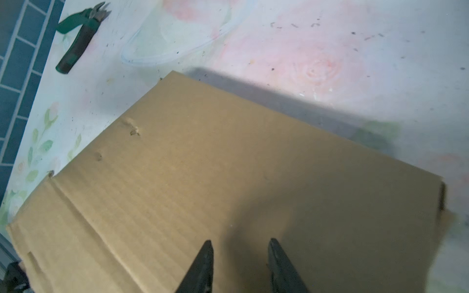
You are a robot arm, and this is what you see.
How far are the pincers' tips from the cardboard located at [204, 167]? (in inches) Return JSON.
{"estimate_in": 2.3}
